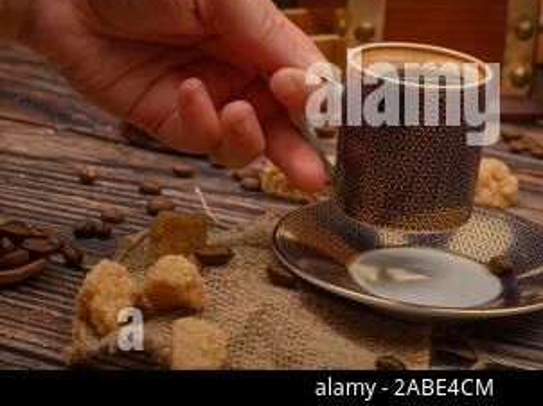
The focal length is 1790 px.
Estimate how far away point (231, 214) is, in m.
0.766
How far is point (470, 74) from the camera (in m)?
0.671
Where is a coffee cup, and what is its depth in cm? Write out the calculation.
Location: (410, 135)
Endpoints: (396, 227), (425, 45)
Size in the image = √((425 - 396)² + (227 - 45)²) = 184 px
Real size ≈ 6.8 cm
Depth = focal length × real size / size in the image = 1790 × 6.8 / 184 = 66.2 cm
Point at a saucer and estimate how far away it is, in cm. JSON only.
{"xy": [428, 264], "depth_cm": 70.5}
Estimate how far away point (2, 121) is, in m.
0.855
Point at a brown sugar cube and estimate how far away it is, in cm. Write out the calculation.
Location: (105, 295)
Endpoints: (97, 333), (115, 263)
Size in the image = √((115 - 97)² + (333 - 263)²) = 72 px
Real size ≈ 2.6 cm
Depth = focal length × real size / size in the image = 1790 × 2.6 / 72 = 64.6 cm
